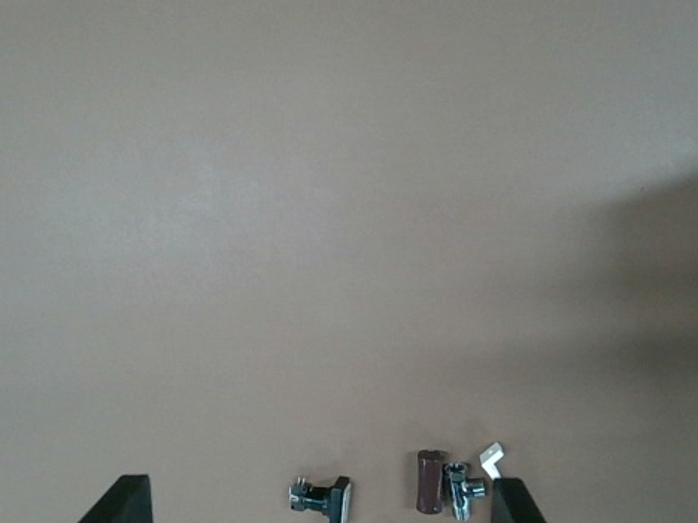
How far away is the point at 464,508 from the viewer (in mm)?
600

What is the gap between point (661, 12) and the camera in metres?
0.588

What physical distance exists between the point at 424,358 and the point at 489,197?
183 mm

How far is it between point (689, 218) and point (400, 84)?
13.01 inches

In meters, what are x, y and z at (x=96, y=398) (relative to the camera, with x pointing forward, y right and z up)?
(0.641, -0.283, -0.154)

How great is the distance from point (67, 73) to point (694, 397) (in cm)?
75.3

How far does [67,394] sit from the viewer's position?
0.643 meters

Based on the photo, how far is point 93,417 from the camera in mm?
642

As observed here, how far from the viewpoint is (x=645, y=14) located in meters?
0.589

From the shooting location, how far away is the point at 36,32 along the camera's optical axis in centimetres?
63.2

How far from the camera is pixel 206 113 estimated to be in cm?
62.2

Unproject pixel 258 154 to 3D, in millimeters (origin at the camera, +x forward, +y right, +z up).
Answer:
(620, -95, 113)

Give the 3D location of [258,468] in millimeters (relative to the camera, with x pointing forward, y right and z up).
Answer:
(632, -100, -230)

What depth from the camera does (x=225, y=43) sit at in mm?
618

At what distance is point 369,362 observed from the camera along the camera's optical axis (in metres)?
0.619

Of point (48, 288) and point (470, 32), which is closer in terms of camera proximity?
point (470, 32)

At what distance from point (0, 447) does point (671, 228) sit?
0.776m

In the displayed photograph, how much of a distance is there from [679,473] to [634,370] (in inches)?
4.88

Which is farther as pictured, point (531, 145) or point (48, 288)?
point (48, 288)

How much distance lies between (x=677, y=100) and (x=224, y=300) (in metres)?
0.515
